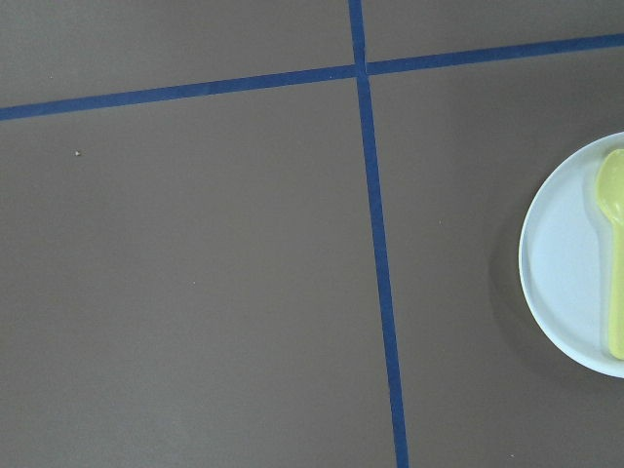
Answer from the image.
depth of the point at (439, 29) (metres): 0.355
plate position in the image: (560, 283)
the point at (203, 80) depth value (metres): 0.363
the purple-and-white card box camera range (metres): Purple-and-white card box not visible.
